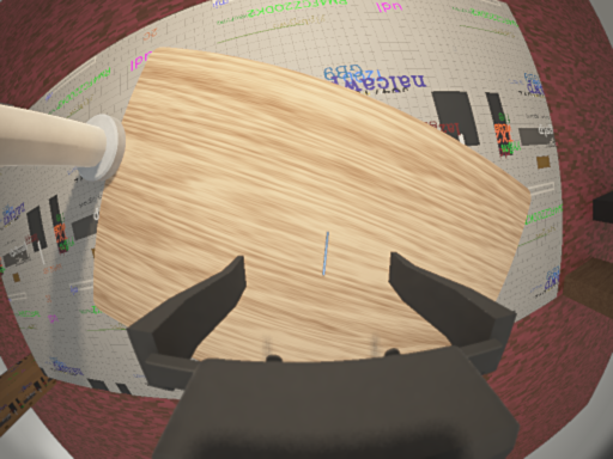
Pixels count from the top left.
The spot at pixel (377, 86) — depth?
A: 1.4 inches B: 10.1 inches C: 5.2 inches D: 2.7 inches
Answer: B
The spot at pixel (376, 38) — depth?
A: 6.8 inches B: 9.7 inches
Answer: B
The spot at pixel (399, 248) — depth?
A: 11.2 inches B: 6.8 inches
Answer: A
The spot at pixel (546, 334) — depth?
A: 108.3 inches B: 50.2 inches
Answer: B
The spot at pixel (210, 11) — depth?
A: 18.0 inches B: 35.3 inches C: 9.2 inches
Answer: C
The spot at pixel (501, 369) — depth?
A: 50.9 inches B: 96.2 inches
Answer: A
